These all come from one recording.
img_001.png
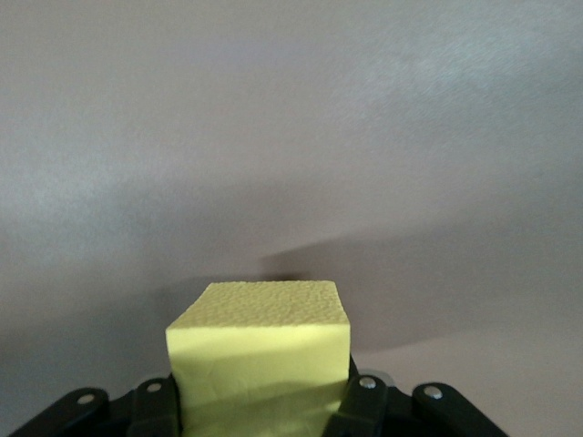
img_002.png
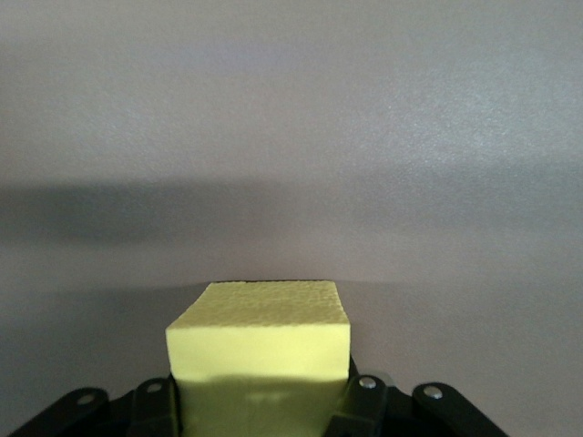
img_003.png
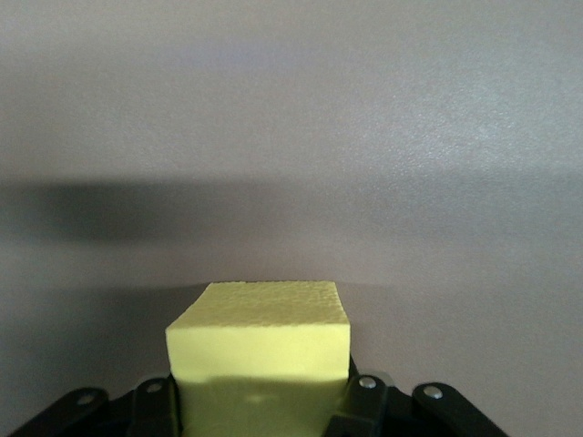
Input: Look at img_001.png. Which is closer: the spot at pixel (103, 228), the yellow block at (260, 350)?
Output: yellow block at (260, 350)
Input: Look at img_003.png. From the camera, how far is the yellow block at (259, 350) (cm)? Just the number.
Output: 10.8
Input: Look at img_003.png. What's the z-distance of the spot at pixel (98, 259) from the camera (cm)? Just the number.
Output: 17.2
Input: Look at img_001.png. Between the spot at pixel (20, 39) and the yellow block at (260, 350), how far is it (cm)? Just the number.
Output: 20.5
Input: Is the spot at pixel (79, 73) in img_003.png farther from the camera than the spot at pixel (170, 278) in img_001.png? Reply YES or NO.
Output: NO.
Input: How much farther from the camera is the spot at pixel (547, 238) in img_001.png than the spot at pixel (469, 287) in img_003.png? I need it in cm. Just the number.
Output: 2.6
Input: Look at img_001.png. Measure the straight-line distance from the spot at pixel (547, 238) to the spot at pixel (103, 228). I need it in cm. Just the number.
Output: 25.2
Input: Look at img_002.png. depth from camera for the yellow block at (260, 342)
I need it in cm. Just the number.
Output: 10.7
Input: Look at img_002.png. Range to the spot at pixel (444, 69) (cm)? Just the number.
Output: 15.7
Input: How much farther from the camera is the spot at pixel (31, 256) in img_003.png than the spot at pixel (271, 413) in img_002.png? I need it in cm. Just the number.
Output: 6.1
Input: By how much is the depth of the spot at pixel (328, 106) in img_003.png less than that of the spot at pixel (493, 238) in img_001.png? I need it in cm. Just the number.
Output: 3.7
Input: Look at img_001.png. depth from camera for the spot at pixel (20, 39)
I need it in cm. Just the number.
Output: 18.5
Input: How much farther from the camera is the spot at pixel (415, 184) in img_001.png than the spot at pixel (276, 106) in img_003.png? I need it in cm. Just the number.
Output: 3.2
